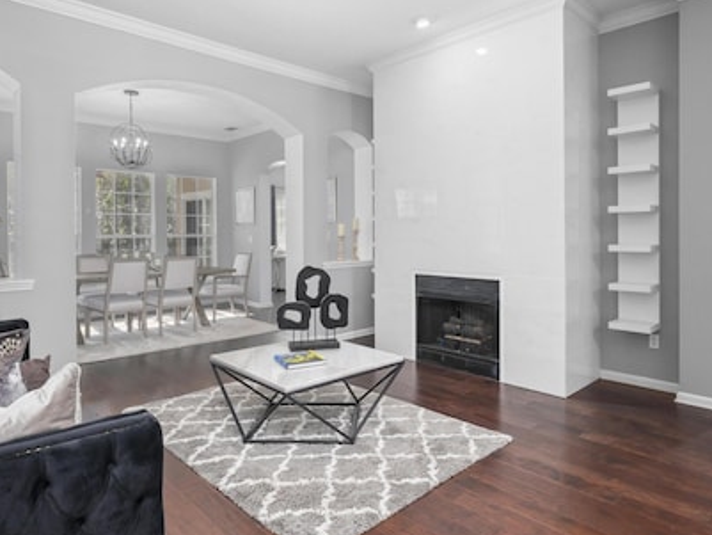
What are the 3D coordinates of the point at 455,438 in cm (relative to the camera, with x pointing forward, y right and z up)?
(308, 59, -100)

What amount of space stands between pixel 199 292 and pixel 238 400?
337 centimetres

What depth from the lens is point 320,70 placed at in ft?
17.7

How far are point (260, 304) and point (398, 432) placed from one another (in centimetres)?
578

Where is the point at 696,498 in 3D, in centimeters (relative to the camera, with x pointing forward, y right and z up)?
(236, 157, -106)

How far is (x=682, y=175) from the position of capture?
3.50m

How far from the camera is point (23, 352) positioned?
2.60 m

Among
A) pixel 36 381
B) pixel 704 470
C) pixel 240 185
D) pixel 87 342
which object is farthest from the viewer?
pixel 240 185

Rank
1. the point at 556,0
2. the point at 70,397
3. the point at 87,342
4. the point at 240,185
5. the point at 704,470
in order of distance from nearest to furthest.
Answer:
the point at 70,397, the point at 704,470, the point at 556,0, the point at 87,342, the point at 240,185

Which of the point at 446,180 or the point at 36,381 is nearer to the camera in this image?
the point at 36,381

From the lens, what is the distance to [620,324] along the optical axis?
3.89 metres

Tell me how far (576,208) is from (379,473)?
95.2 inches

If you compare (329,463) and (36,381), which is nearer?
(36,381)

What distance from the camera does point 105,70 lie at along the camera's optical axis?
4.11m

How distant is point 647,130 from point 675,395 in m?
1.97

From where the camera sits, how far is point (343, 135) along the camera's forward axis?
19.9 ft

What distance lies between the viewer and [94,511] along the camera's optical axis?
1.30m

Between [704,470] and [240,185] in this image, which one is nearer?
[704,470]

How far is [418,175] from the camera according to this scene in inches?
184

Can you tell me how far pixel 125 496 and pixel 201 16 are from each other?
379 centimetres

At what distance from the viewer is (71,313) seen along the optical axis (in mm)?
4066

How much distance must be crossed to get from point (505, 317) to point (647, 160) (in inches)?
64.4

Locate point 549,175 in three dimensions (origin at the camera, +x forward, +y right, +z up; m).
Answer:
(3.74, 1.44, 0.69)
